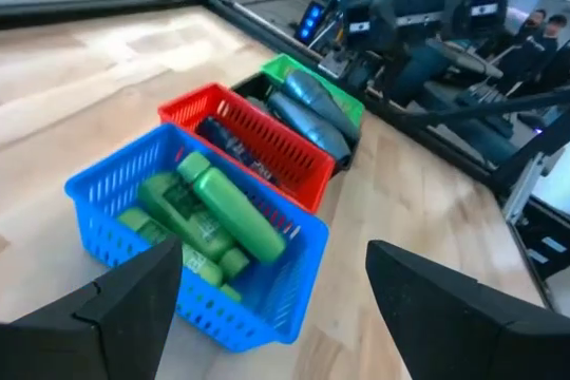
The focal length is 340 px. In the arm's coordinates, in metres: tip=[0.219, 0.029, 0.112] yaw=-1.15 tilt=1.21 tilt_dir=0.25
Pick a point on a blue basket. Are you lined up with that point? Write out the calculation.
Blue basket: at (245, 325)
Spot straight below the gripper: below the image
Error right in the image ≈ 0.049 m
Error up in the image ≈ 0.047 m
Image right, in the arm's axes = (cos(yaw), sin(yaw)) = (cos(-1.15), sin(-1.15)) = (0.408, -0.913)
Image up, in the arm's axes = (-sin(yaw), cos(yaw)) = (0.913, 0.408)
Move = error right × image right + error up × image up = 0.049 × (0.408, -0.913) + 0.047 × (0.913, 0.408) = (0.063, -0.026) m
Goal = tip + move = (0.219, 0.029) + (0.063, -0.026) = (0.282, 0.003) m
Distance to move = √(0.063² + (-0.026)²) = 0.068 m
Lined up (within 0.02 m)? 0.068 ≥ 0.02, so no
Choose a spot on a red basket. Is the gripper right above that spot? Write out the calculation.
Red basket: at (299, 164)
Spot straight below the gripper: below the image
Error right in the image ≈ 0.142 m
Error up in the image ≈ 0.309 m
Image right, in the arm's axes = (cos(yaw), sin(yaw)) = (cos(-1.15), sin(-1.15)) = (0.408, -0.913)
Image up, in the arm's axes = (-sin(yaw), cos(yaw)) = (0.913, 0.408)
Move = error right × image right + error up × image up = 0.142 × (0.408, -0.913) + 0.309 × (0.913, 0.408) = (0.340, -0.004) m
Goal = tip + move = (0.219, 0.029) + (0.340, -0.004) = (0.559, 0.025) m
Distance to move = √(0.340² + (-0.004)²) = 0.340 m
Lined up (within 0.02 m)? 0.340 ≥ 0.02, so no
